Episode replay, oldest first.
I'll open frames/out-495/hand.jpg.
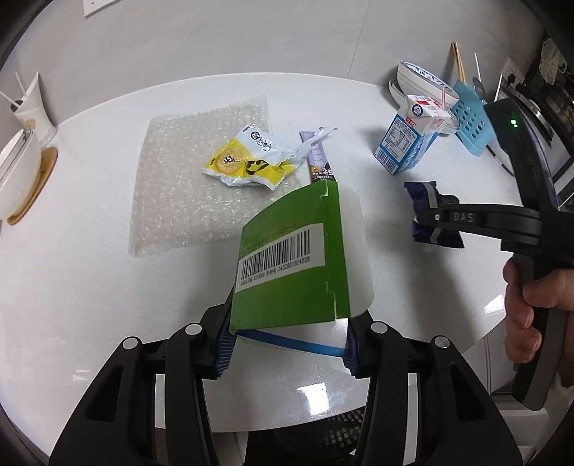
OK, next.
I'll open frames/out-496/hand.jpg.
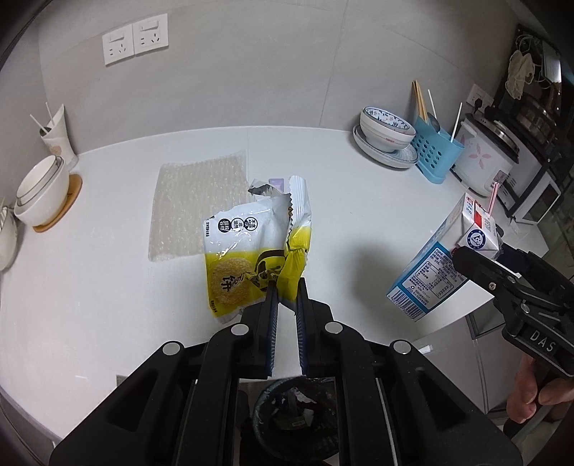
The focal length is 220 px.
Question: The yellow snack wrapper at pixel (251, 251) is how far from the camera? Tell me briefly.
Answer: Maybe 14.1 cm.

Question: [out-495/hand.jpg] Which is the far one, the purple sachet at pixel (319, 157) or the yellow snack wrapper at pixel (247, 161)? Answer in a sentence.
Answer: The purple sachet is further away.

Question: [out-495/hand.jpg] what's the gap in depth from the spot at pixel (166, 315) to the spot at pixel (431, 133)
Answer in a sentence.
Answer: The gap is 4.6 cm.

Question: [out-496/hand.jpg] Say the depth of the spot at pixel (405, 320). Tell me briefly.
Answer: About 26.8 cm.

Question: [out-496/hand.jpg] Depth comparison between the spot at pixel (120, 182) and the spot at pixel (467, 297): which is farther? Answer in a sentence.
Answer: The spot at pixel (120, 182) is farther.

